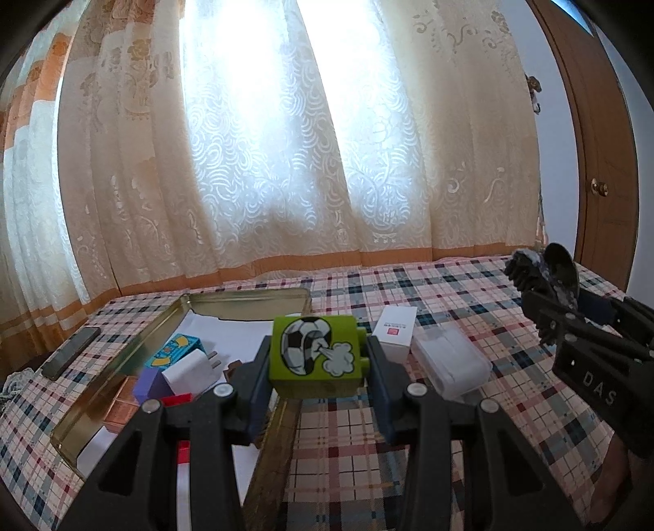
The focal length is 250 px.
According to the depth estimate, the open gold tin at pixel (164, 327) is 275mm from the camera.
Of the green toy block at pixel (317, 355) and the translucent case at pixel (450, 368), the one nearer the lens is the green toy block.
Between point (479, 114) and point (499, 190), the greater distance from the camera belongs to point (499, 190).
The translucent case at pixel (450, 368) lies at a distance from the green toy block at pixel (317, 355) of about 151mm.
